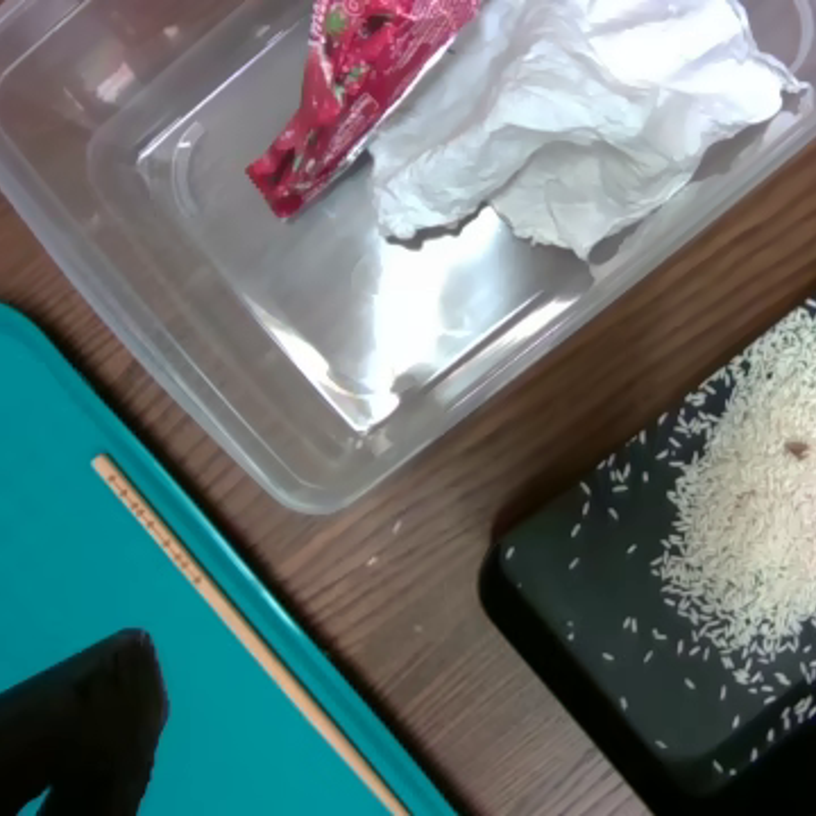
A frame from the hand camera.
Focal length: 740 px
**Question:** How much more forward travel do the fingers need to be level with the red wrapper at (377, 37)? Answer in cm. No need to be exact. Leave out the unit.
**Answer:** 25

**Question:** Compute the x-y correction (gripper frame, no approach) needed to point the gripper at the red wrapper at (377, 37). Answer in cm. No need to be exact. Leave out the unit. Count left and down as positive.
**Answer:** 5, -8

